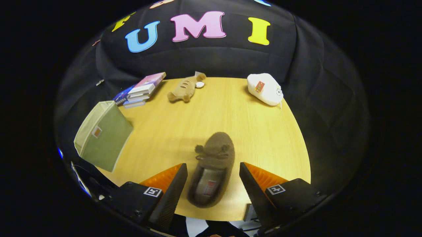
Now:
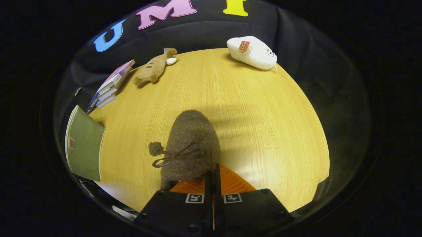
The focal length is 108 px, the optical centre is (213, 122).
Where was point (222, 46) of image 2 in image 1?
[242, 76]
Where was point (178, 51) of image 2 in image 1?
[206, 76]
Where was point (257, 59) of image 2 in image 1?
[268, 98]
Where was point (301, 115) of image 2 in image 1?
[291, 143]
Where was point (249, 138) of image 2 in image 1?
[251, 155]
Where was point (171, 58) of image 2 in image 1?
[200, 82]
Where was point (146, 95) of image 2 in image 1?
[178, 111]
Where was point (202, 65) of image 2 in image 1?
[225, 94]
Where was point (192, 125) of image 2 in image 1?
[223, 141]
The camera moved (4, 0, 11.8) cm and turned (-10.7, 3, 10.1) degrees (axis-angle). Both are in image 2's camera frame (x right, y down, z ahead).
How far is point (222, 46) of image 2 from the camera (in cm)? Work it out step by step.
Match in image 1: (242, 76)
Lens distortion: too large to triangulate
Depth by eye ~ 51.5 cm
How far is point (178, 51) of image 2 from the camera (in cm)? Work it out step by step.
Match in image 1: (206, 76)
Lens distortion: too large to triangulate
Depth by eye ~ 50.4 cm
